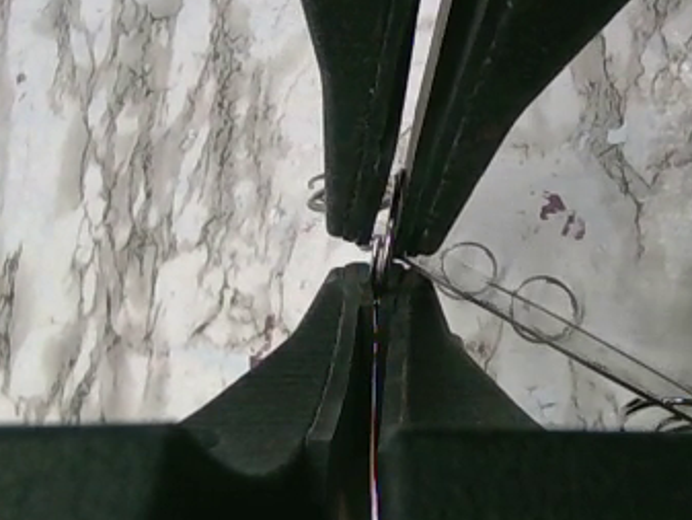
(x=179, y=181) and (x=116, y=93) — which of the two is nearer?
(x=179, y=181)

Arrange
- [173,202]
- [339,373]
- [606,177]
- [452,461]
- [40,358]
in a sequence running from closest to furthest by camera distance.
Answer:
1. [452,461]
2. [339,373]
3. [606,177]
4. [173,202]
5. [40,358]

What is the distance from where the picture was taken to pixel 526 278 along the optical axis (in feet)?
0.92

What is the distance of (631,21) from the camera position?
276 millimetres

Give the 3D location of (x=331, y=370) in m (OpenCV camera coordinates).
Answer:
(-0.002, 0.013, 0.099)

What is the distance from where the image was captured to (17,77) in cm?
46.5

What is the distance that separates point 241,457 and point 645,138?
233mm

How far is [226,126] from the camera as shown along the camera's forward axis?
14.61 inches

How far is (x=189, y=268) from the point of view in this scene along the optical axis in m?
0.36

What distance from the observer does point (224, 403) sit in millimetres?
91

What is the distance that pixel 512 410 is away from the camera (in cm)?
8.6

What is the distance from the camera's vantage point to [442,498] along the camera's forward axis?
3.3 cm

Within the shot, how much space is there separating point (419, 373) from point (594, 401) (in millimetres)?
180

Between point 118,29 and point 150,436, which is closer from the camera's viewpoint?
point 150,436

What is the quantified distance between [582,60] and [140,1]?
247 millimetres

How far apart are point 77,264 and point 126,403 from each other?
79 mm

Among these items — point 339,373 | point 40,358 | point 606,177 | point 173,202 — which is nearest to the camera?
point 339,373

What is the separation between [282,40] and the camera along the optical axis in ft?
1.20

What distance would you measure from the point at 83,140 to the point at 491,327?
0.811 feet

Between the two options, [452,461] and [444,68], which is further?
[444,68]

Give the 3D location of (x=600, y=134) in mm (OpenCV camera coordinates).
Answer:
(90, -44, 275)

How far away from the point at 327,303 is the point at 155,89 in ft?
0.99

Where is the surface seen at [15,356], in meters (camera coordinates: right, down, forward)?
(-0.160, 0.046, 0.413)
